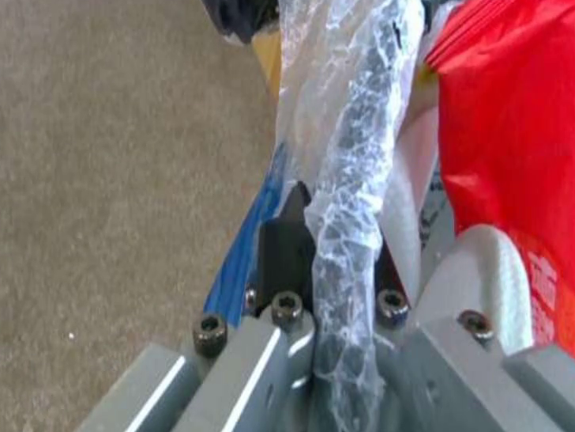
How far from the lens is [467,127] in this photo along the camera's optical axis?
0.17 m

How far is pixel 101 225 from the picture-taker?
469 millimetres

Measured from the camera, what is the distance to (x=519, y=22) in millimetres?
149

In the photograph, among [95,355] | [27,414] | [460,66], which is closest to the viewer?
[460,66]

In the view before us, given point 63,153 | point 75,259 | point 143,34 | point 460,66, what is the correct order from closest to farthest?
point 460,66
point 75,259
point 63,153
point 143,34

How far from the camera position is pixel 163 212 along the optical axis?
0.50 metres

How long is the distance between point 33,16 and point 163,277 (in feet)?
1.36

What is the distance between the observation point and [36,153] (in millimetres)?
489

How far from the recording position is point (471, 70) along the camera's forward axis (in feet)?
0.53

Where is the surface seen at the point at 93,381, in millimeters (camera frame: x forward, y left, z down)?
(386, 198, 127)

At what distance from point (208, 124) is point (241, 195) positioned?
113 millimetres

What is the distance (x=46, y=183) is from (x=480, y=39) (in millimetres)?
497

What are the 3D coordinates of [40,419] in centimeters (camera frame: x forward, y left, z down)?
(35.7, 23.5, 14.6)

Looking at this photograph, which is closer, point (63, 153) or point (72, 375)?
point (72, 375)

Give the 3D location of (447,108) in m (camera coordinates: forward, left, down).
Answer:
(0.168, -0.069, -0.035)

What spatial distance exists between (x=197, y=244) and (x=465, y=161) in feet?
1.25

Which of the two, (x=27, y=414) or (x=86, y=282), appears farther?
(x=86, y=282)

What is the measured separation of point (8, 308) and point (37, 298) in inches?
1.07

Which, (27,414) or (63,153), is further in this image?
(63,153)

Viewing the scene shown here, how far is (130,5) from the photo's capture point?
0.68 m

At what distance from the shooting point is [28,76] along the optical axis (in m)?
0.54

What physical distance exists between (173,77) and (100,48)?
0.12 meters

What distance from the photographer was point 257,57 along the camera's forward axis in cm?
70.9
